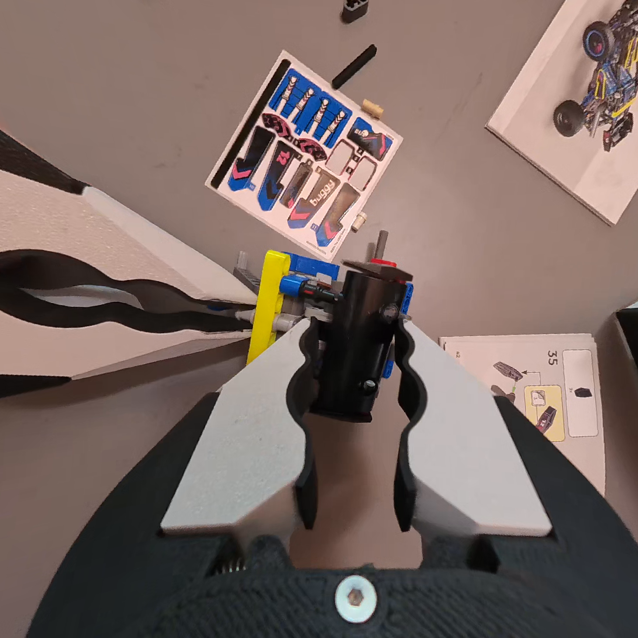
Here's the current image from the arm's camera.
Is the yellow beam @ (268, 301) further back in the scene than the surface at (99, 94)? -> No
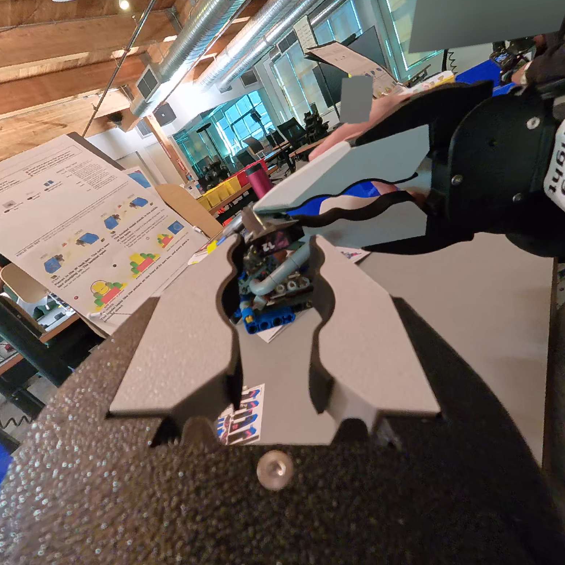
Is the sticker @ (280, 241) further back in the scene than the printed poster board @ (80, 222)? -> No
